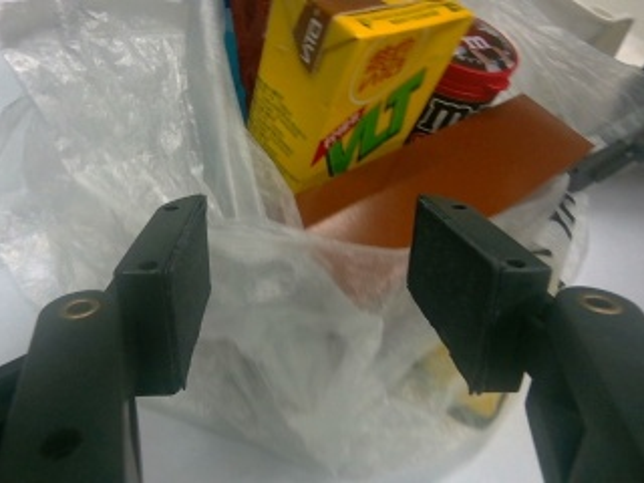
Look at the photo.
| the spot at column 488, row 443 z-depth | 184 millimetres |
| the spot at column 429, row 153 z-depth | 197 millimetres |
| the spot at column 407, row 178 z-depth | 184 millimetres |
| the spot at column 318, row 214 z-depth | 160 millimetres |
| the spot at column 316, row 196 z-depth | 165 millimetres |
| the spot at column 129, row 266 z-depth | 74 millimetres |
